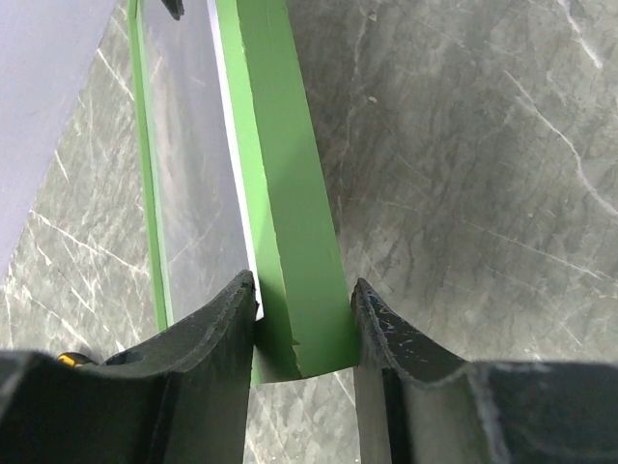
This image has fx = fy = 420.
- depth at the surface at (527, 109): 27 cm.
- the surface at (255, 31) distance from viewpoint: 14 cm.
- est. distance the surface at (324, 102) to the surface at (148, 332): 29 cm.
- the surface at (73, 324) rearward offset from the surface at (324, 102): 15 cm.
